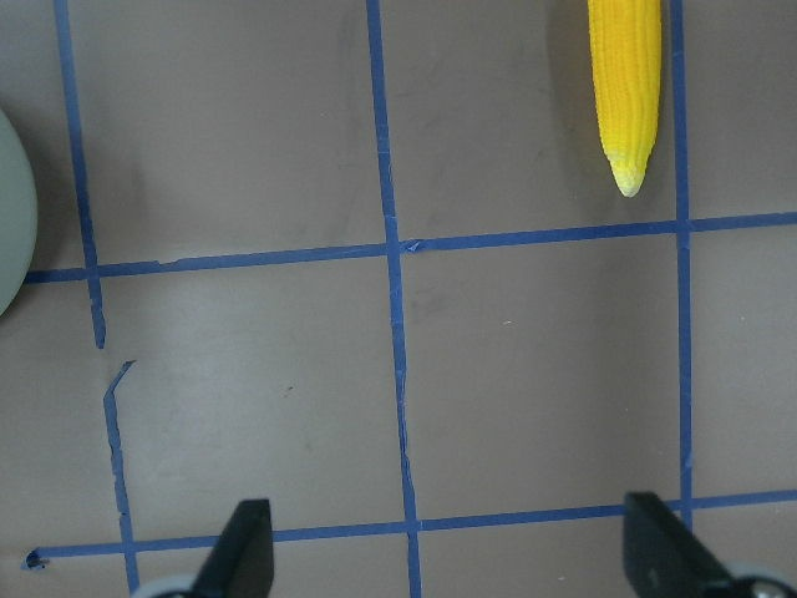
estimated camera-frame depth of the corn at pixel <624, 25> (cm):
40.7
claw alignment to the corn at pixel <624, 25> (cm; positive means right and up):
[14.3, 22.5]
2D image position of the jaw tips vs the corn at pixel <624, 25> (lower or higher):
lower
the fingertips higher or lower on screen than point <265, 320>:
lower
